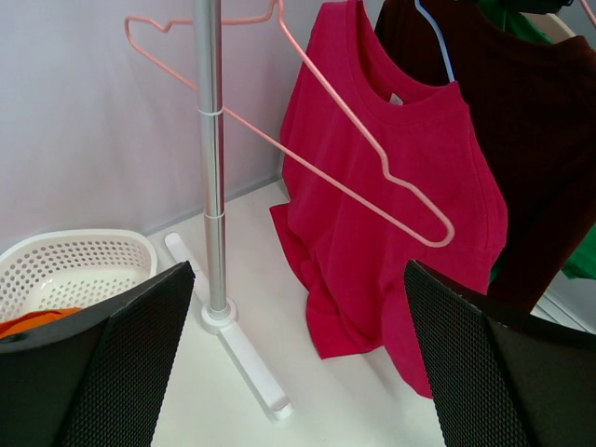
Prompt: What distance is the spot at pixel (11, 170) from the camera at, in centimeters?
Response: 48.1 centimetres.

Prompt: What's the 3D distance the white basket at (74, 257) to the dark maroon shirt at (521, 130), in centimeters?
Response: 67.6 centimetres.

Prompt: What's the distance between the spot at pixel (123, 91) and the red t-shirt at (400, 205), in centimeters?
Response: 40.4 centimetres.

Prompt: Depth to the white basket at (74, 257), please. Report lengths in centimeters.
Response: 59.9 centimetres.

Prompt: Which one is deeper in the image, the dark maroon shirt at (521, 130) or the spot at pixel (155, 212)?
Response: The spot at pixel (155, 212).

